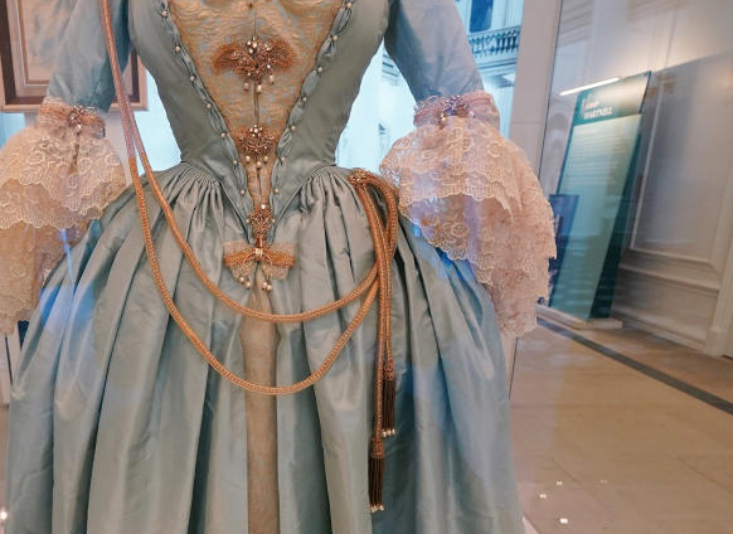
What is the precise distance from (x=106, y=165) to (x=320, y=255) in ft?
1.26

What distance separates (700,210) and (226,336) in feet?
15.5

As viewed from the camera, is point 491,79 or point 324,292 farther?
point 491,79

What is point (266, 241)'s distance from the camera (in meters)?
0.96

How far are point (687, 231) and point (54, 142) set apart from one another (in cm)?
487

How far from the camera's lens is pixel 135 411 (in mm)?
843

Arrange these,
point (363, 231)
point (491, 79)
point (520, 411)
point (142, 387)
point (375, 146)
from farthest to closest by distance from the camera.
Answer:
point (520, 411), point (491, 79), point (375, 146), point (363, 231), point (142, 387)

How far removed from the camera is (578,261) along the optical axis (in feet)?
18.0

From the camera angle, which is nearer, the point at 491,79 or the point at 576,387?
the point at 491,79

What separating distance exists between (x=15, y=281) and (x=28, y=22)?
153cm

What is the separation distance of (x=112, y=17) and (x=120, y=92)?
0.12 m

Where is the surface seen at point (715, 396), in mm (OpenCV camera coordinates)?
(1930, 782, 3763)

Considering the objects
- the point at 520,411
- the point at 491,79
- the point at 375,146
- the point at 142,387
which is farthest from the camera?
the point at 520,411

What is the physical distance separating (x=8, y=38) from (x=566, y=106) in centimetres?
460

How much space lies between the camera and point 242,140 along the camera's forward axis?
1.00m

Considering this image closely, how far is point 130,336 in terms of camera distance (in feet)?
2.90

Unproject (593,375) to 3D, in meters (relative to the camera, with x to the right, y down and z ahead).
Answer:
(1.38, 0.73, 4.06)

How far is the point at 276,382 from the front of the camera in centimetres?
91

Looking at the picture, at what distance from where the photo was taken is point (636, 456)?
286 cm

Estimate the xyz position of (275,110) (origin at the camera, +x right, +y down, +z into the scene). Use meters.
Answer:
(-0.15, -0.23, 1.00)

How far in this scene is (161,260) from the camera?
36.5 inches

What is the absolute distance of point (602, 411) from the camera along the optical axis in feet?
11.3

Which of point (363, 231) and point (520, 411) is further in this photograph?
point (520, 411)
